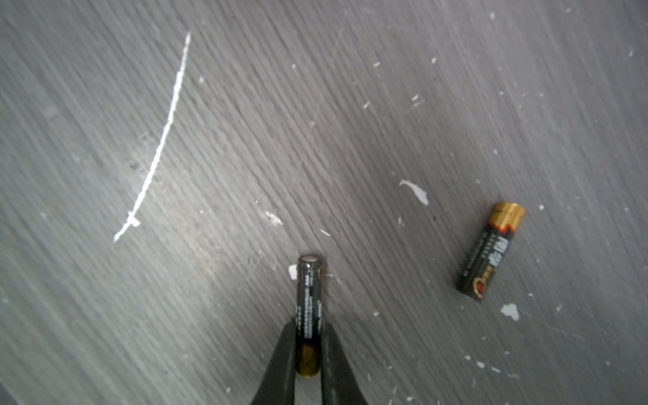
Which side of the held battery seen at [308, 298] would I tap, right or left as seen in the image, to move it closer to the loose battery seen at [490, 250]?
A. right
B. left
B
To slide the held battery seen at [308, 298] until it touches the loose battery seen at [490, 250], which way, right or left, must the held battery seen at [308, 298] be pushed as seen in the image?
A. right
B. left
A
